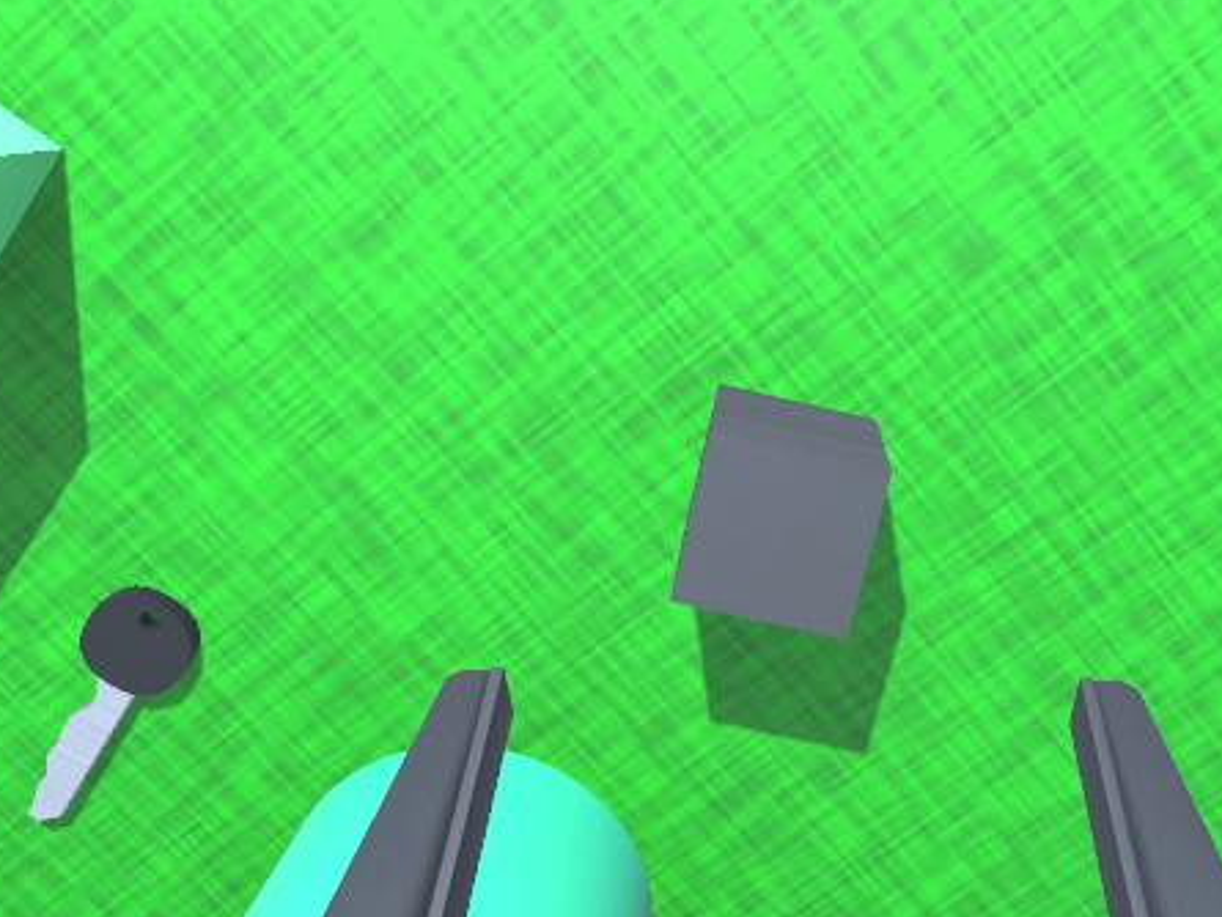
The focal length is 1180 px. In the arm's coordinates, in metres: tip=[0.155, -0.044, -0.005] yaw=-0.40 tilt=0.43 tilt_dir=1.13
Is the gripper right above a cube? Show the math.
Cube: pixel (784, 512)
Going straight down, the gripper lands at: (786, 518)
Gap right in the image ≈ 0.000 m
Gap up in the image ≈ 0.001 m
Image right, in the arm's axes = (cos(yaw), sin(yaw)) = (cos(-0.40), sin(-0.40)) = (0.921, -0.389)
Image up, in the arm's axes = (-sin(yaw), cos(yaw)) = (0.389, 0.921)
Move = gap right × image right + gap up × image up = 0.000 × (0.921, -0.389) + 0.001 × (0.389, 0.921) = (0.000, 0.001) m
New position = tip + move = (0.155, -0.044) + (0.000, 0.001) = (0.155, -0.043) m
Length of the move = √(0.000² + 0.001²) = 0.001 m
Lined up (within 0.02 m)? 0.001 < 0.02, so yes
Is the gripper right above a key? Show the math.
Key: pixel (122, 674)
Going straight down, the gripper lands at: (786, 518)
Gap right in the image ≈ -0.119 m
Gap up in the image ≈ -0.040 m
Image right, in the arm's axes = (cos(yaw), sin(yaw)) = (cos(-0.40), sin(-0.40)) = (0.921, -0.389)
Image up, in the arm's axes = (-sin(yaw), cos(yaw)) = (0.389, 0.921)
Move = gap right × image right + gap up × image up = -0.119 × (0.921, -0.389) + (-0.040) × (0.389, 0.921) = (-0.125, 0.009) m
New position = tip + move = (0.155, -0.044) + (-0.125, 0.009) = (0.030, -0.035) m
Length of the move = √((-0.125)² + 0.009²) = 0.125 m
Lined up (within 0.02 m)? 0.125 ≥ 0.02, so no
